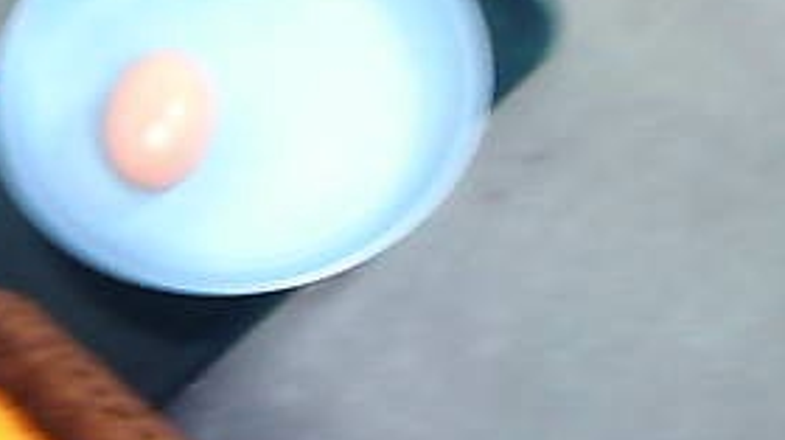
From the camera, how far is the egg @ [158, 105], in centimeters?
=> Roughly 52.4 cm
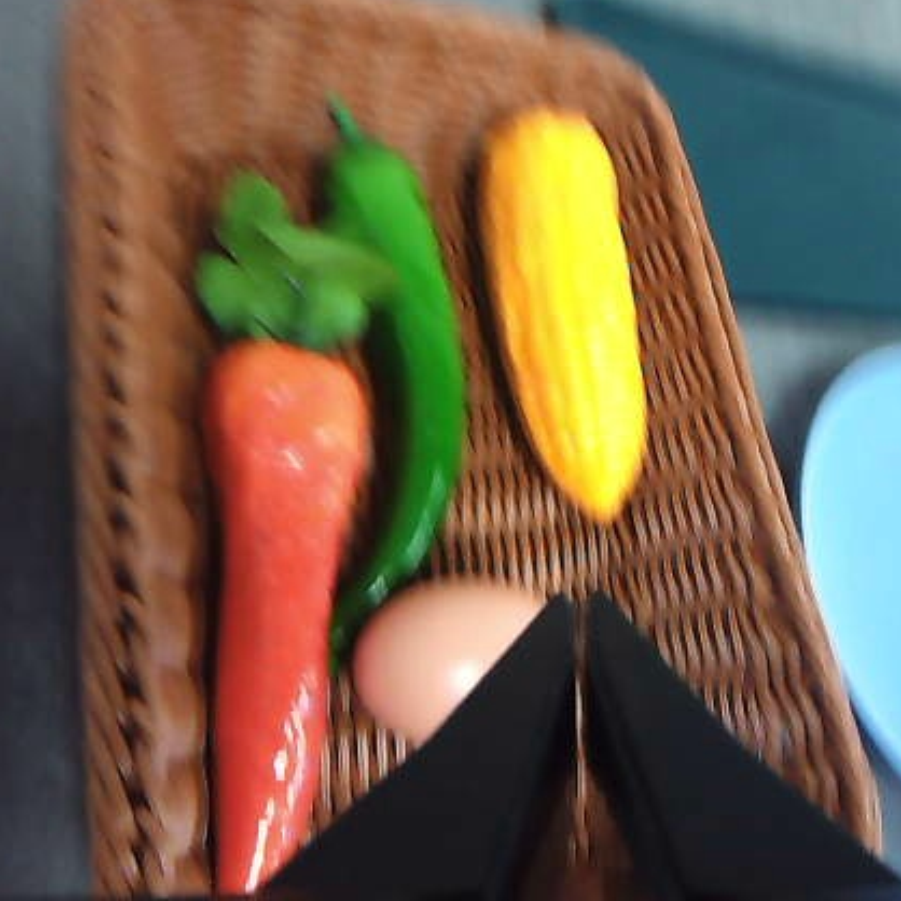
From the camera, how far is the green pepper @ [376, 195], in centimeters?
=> Roughly 30.1 cm
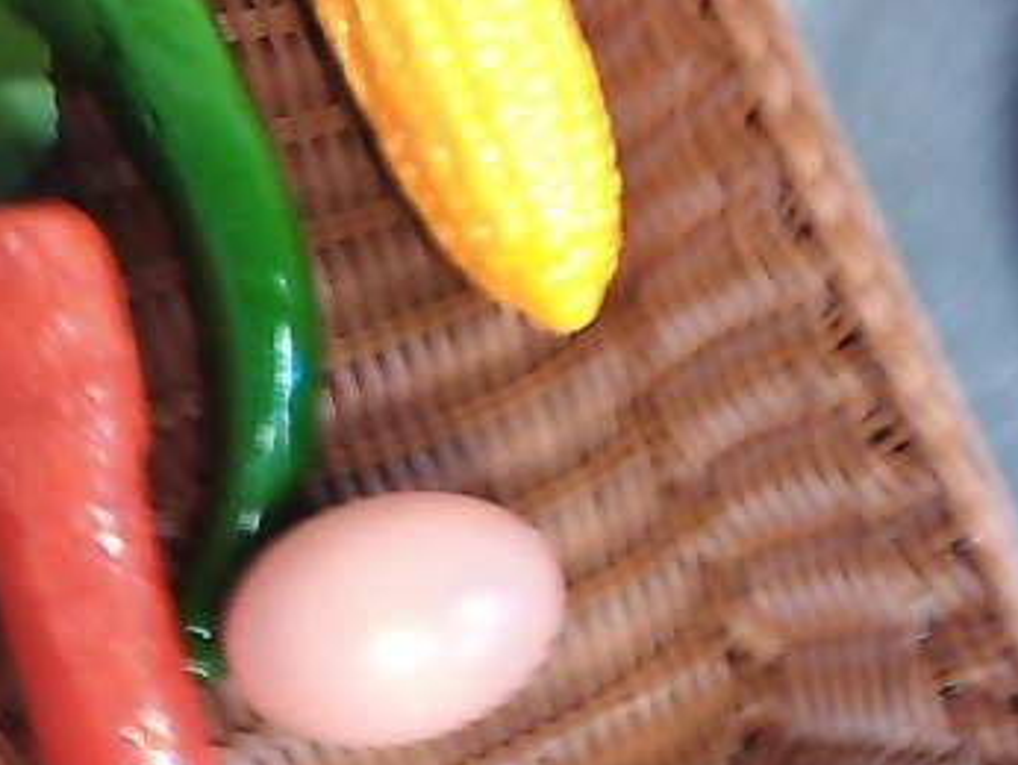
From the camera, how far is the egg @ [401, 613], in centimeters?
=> Roughly 22.3 cm
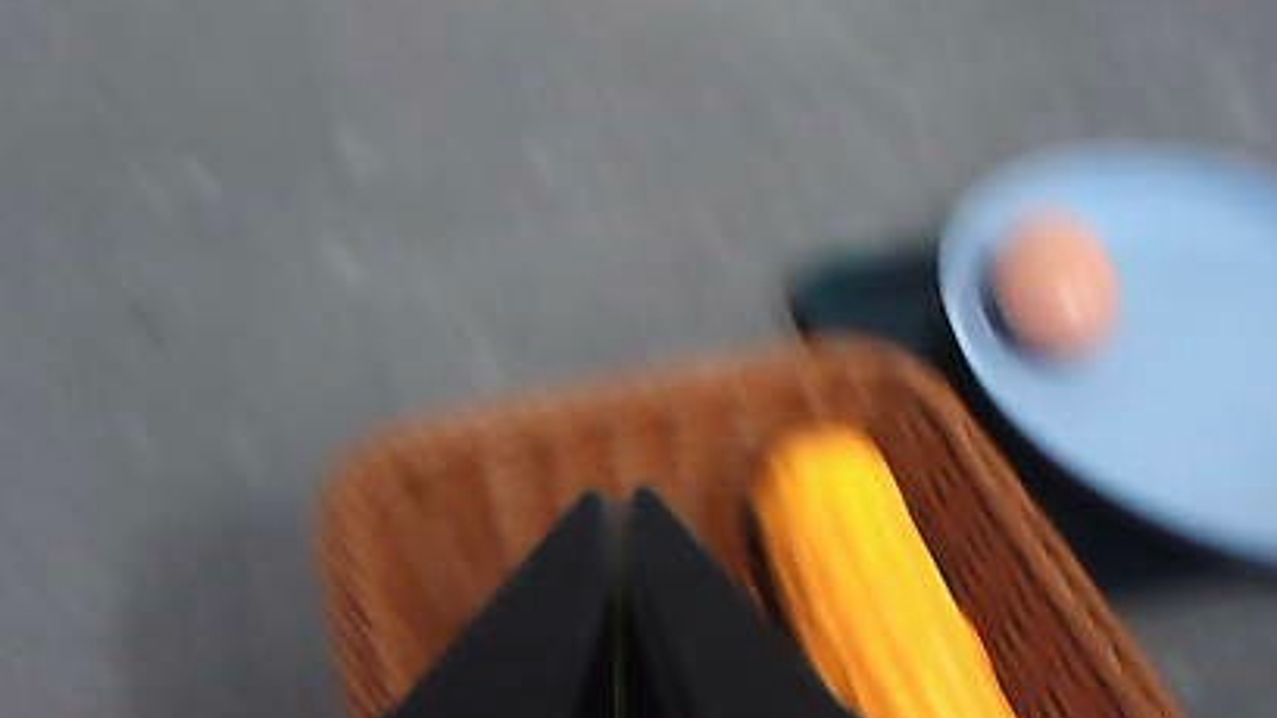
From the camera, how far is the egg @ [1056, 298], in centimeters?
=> Roughly 52.5 cm
